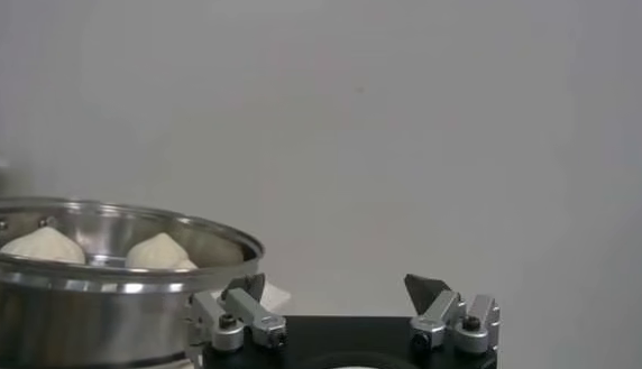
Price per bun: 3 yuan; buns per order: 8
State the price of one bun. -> 3 yuan
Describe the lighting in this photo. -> The lighting is dim and fairly even, giving the scene a dull grey look.
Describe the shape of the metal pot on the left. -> It is round, with an open top and a curved rim.
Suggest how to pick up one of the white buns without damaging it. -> Grip it gently, without squeezing.
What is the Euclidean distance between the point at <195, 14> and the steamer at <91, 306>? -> The point at <195, 14> and the steamer at <91, 306> are 62 cm apart.
